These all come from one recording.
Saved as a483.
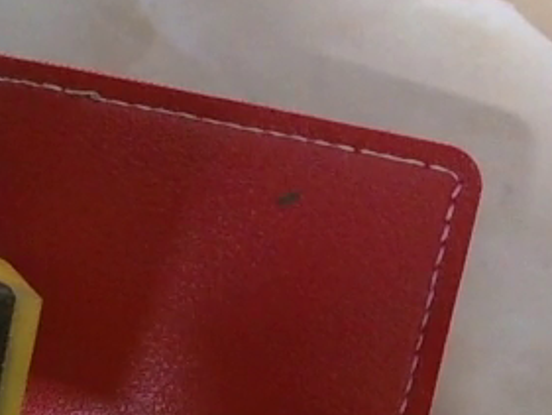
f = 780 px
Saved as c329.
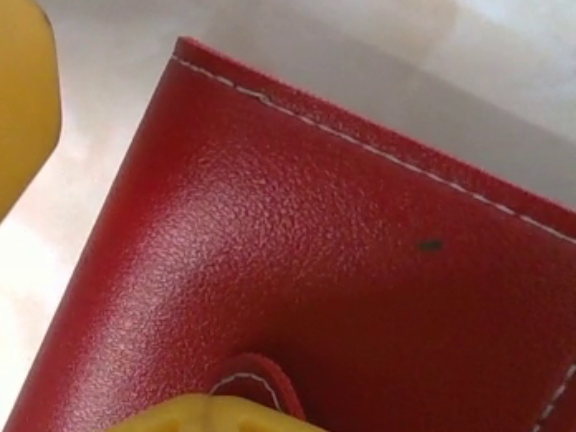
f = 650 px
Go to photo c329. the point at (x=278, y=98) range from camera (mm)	86
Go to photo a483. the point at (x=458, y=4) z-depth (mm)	113
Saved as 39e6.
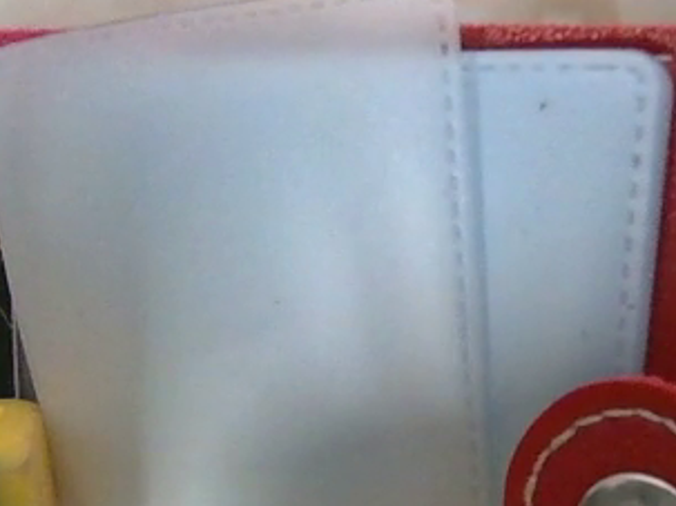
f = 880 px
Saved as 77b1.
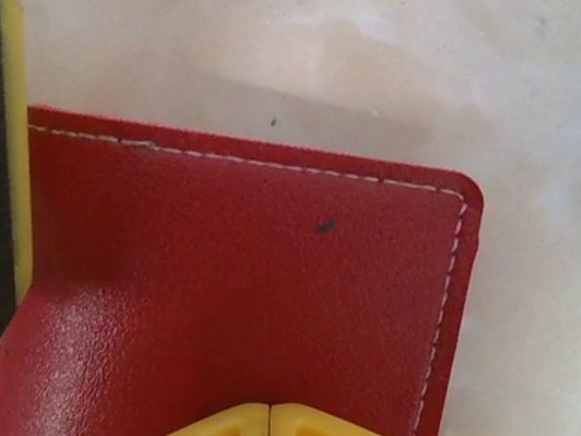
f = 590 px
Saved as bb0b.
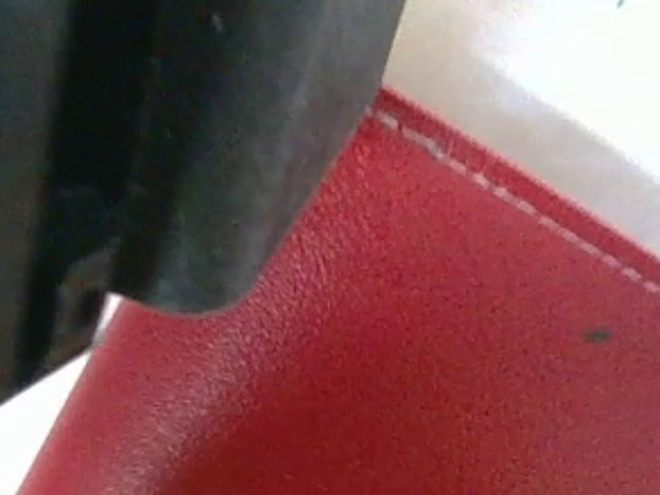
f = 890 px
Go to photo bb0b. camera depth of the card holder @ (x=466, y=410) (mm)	104
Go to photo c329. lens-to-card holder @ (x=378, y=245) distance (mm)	82
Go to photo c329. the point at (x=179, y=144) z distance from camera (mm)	90
